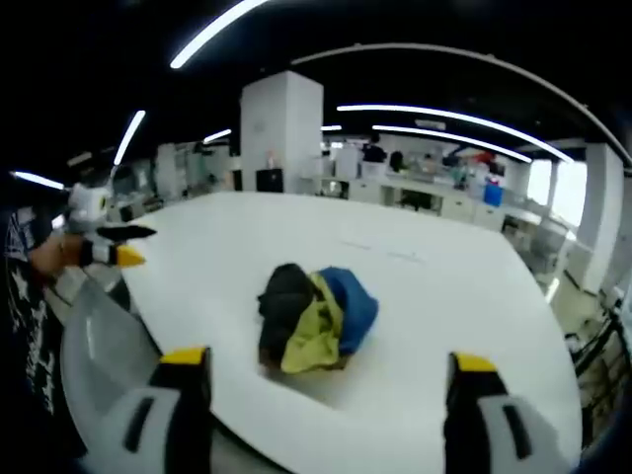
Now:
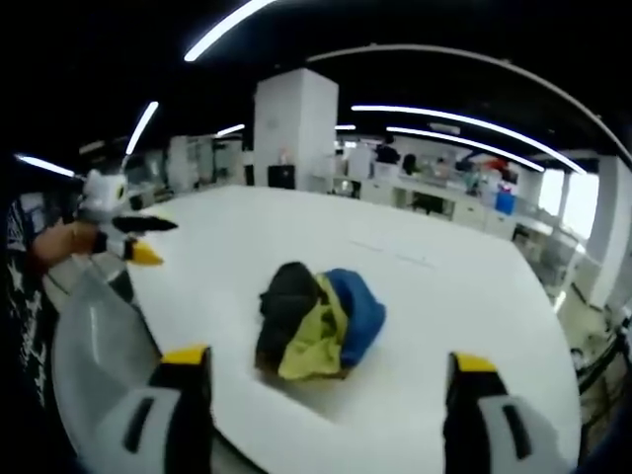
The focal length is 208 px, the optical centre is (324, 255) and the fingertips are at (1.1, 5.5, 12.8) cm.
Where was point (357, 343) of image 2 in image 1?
[353, 335]
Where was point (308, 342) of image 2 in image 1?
[307, 336]
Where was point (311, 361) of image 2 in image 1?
[311, 355]
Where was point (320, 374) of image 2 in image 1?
[320, 366]
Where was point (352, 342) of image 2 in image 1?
[348, 334]
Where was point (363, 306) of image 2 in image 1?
[357, 301]
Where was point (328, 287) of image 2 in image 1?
[323, 285]
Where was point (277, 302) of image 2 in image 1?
[276, 301]
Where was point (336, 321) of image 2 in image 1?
[332, 316]
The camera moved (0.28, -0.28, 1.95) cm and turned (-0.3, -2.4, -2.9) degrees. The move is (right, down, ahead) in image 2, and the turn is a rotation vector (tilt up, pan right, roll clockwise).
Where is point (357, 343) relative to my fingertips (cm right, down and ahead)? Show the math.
In image 1: (353, 335)
Lens distortion: small
Corrected for the turn = (353, 335) rotated by (0.3, 2.4, 2.9) degrees = (358, 336)
Parallax in y = 336 - 343 = -7 px, too small to triangulate
Estimated depth ~ 22.5 cm
Right of the camera ~ 3.8 cm
Down from the camera ~ 10.2 cm
From the fingertips = (right, down, depth) - fingertips = (3.8, 10.2, 22.5) - (1.1, 5.5, 12.8) = (2.7, 4.7, 9.7) cm
Between the fingers? no
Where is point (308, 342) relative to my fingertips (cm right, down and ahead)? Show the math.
In image 1: (307, 336)
Lens distortion: small
Corrected for the turn = (307, 336) rotated by (0.3, 2.4, 2.9) degrees = (312, 334)
Parallax in y = 334 - 342 = -8 px, too small to triangulate
Estimated depth ~ 27.5 cm
Right of the camera ~ -2.2 cm
Down from the camera ~ 12.2 cm
From the fingertips = (right, down, depth) - fingertips = (-2.2, 12.2, 27.5) - (1.1, 5.5, 12.8) = (-3.3, 6.7, 14.7) cm
Between the fingers? no
